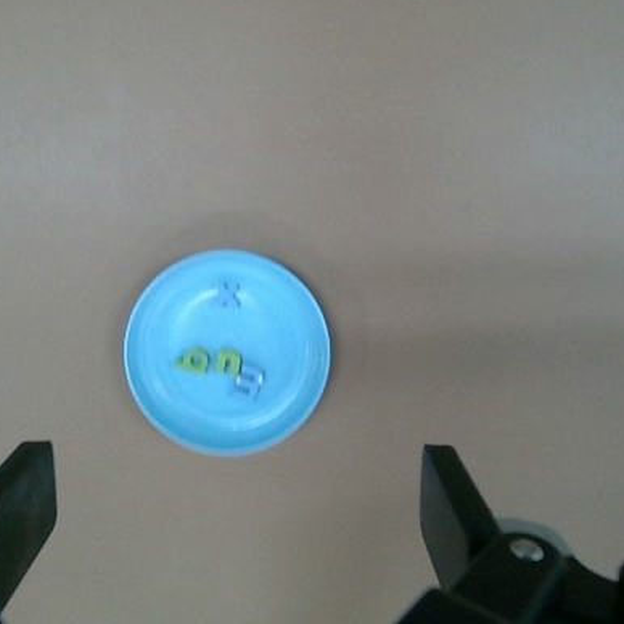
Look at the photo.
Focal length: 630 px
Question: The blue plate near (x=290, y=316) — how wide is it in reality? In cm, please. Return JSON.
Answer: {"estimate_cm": 20.1}

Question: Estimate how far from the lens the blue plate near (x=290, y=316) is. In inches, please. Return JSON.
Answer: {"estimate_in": 24.4}

